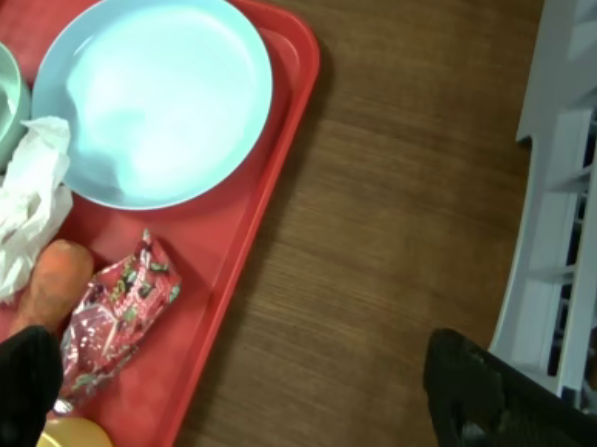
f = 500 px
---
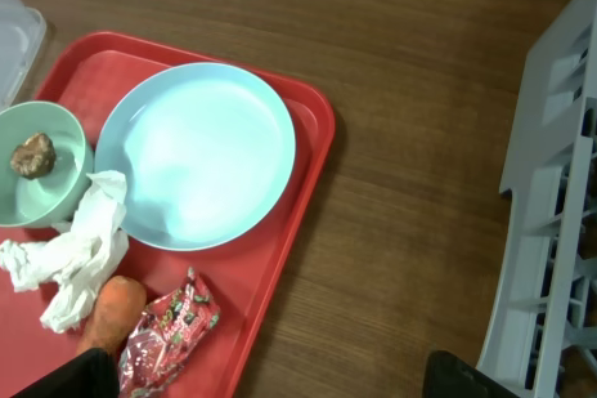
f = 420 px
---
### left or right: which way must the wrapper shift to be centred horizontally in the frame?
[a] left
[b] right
b

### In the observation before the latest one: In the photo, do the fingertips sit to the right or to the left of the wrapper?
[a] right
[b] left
a

